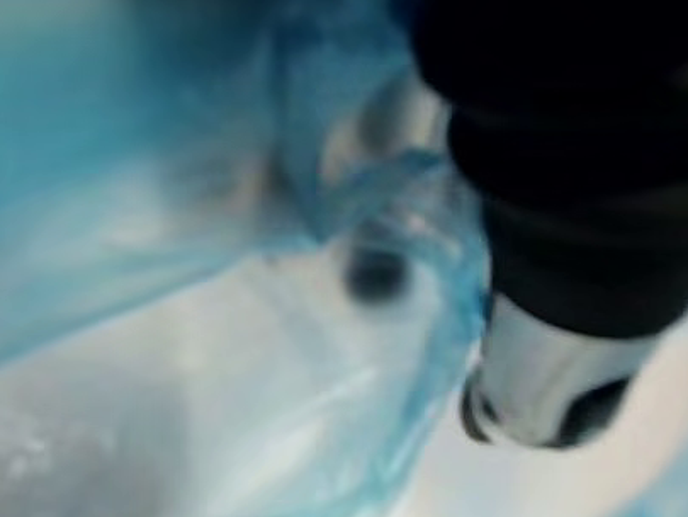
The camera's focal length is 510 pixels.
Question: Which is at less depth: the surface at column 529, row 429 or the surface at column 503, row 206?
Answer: the surface at column 503, row 206

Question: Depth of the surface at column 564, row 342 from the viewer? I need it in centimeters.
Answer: approximately 10.3cm

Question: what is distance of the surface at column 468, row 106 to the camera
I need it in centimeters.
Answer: approximately 7.9cm

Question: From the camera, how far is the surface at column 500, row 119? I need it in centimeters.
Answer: approximately 7.8cm

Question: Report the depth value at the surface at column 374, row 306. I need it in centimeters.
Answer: approximately 19.0cm

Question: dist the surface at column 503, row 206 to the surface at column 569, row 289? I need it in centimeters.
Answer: approximately 2.8cm

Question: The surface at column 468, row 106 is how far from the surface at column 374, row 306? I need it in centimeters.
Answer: approximately 11.8cm

